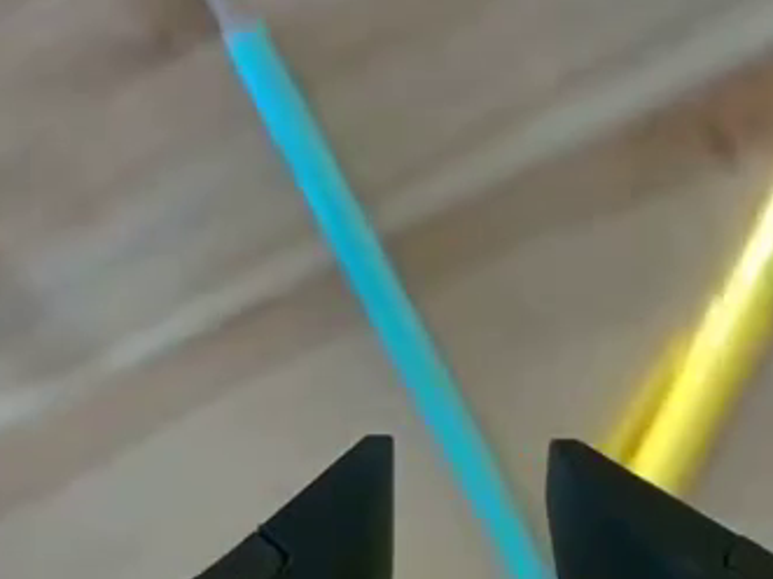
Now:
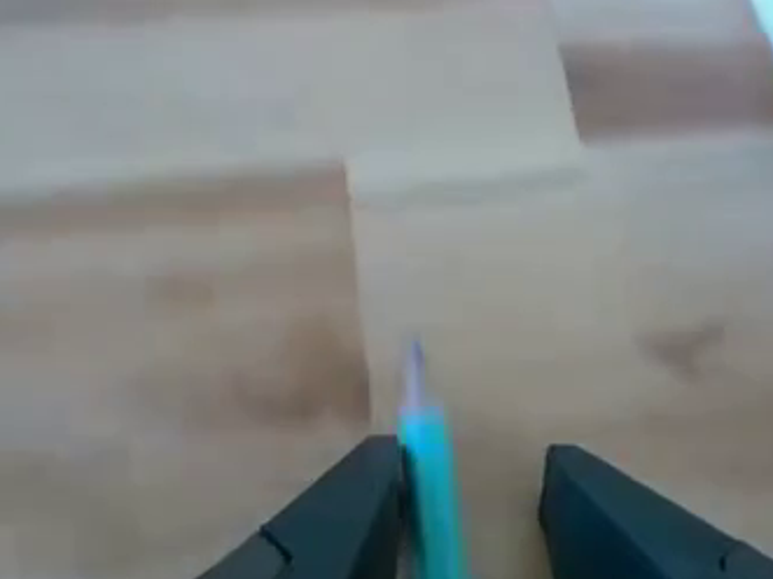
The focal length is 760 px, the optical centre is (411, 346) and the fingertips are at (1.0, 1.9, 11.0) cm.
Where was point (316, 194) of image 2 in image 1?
out of view
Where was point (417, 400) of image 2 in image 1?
[230, 24]
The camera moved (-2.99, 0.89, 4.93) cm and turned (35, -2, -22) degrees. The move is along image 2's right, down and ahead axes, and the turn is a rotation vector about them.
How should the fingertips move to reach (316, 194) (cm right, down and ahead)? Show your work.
Match in image 1: out of view, so can't triangulate
Depth by eye ~ 10.6 cm
Right of the camera = (x - centre x) * depth / focal length = (316 - 411) * 10.6 / 760 = -1.3 cm
Down from the camera = (y - centre y) * depth / focal length = (194 - 346) * 10.6 / 760 = -2.1 cm
Offset = (right, down, depth) - fingertips = (-1.3, -2.1, 10.6) - (1.0, 1.9, 11.0) = (-2.3, -4.0, -0.4) cm
Between the fingers? no
